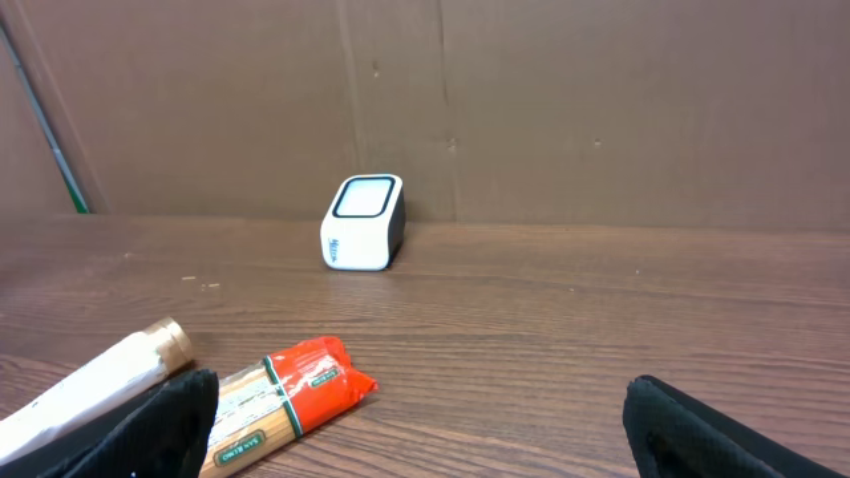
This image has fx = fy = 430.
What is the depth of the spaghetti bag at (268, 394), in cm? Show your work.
Actual span ~ 6.6 cm
Opposite edges: (253, 366), (294, 439)
Apparent span = sqrt((294 - 253)**2 + (439 - 366)**2) = 84 px
Depth = focal length * actual span / apparent span = 430 * 6.6 / 84 = 33.8 cm
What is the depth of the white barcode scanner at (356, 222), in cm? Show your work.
Actual span ~ 10.6 cm
Opposite edges: (323, 222), (404, 222)
Apparent span = 404 - 323 = 81 px
Depth = focal length * actual span / apparent span = 430 * 10.6 / 81 = 56.3 cm
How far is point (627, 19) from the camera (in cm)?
48.3
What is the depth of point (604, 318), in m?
0.411
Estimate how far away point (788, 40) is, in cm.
44.7
